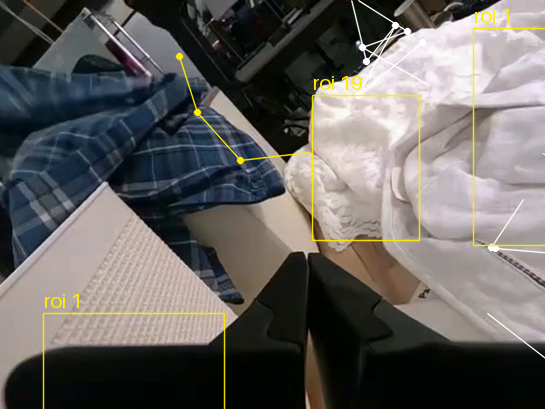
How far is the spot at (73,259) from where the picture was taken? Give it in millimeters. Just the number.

150

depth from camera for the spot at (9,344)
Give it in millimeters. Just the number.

114

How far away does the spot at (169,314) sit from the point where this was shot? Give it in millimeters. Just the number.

180

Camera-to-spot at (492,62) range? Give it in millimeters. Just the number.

402

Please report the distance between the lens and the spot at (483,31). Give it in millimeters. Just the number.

439

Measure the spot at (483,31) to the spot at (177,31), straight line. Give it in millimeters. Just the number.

556

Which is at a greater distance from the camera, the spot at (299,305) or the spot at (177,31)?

spot at (177,31)

